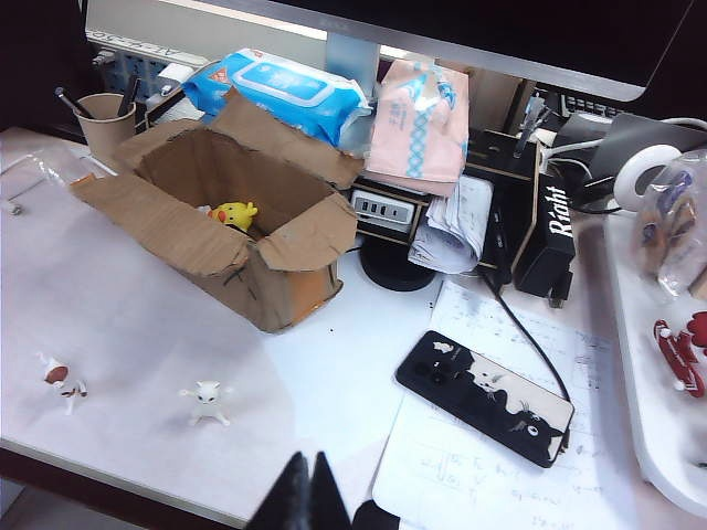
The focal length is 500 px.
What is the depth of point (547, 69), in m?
0.521
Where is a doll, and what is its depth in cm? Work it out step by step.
Pixel: (232, 214)
Endpoints: (220, 204), (252, 219)
Size in the image = sqrt((252 - 220)**2 + (219 - 204)**2) = 35 px
True size ~ 4.3 cm
Depth = focal length * true size / size in the image = 500 * 4.3 / 35 = 61.4 cm
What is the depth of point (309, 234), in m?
0.456
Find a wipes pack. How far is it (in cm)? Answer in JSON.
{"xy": [282, 87], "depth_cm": 61.3}
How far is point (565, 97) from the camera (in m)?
1.075
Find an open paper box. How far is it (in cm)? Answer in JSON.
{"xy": [177, 232], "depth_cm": 45.5}
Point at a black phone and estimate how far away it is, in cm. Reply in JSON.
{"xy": [487, 398], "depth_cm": 50.6}
